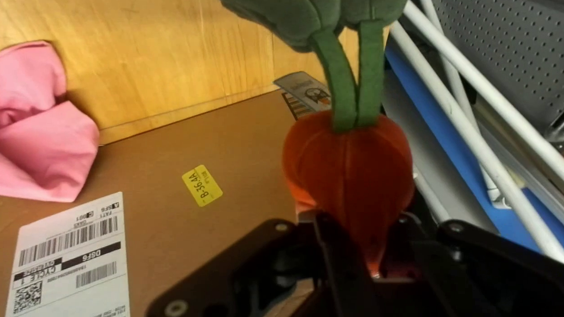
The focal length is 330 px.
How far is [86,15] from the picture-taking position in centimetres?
28.6

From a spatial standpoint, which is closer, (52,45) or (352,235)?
(352,235)

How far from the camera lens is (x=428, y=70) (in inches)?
30.46

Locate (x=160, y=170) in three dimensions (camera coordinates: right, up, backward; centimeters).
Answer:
(-12.7, -1.2, -35.0)

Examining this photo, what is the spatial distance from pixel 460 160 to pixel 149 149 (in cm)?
91.2

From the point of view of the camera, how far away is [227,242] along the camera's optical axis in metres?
0.29

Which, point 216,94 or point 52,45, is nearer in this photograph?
point 52,45

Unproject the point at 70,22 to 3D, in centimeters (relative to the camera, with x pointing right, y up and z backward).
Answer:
(-18.0, 11.6, -28.6)

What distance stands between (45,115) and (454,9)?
1.09 m

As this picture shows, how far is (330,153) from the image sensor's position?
132 millimetres

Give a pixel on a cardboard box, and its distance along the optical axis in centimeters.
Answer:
[176,167], 34.9 centimeters

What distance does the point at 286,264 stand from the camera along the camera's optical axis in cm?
11.9

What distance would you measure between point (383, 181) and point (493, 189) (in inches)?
38.02

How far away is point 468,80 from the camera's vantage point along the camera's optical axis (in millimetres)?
823

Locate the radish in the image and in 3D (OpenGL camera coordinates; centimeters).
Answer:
(347, 163), at (2.6, -0.2, -12.8)

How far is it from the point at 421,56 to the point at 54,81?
2.465ft

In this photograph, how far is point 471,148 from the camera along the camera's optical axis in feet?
2.36

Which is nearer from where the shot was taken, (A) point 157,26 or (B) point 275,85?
(A) point 157,26

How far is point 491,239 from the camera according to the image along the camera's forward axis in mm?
112
